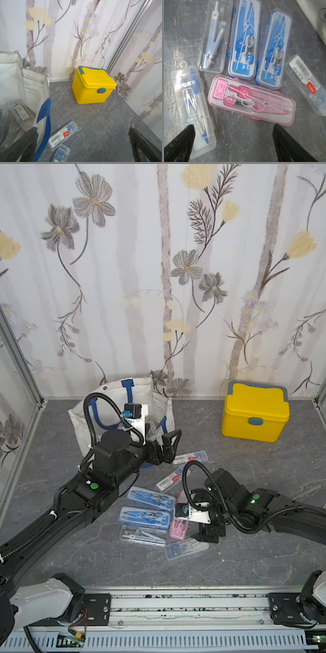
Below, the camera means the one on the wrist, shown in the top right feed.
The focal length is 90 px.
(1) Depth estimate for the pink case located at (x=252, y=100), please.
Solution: 16 cm
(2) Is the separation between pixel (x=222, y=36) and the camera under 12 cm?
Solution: Nope
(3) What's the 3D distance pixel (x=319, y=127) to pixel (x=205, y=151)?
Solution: 23 cm
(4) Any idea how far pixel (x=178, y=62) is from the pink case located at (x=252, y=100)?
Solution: 14 cm
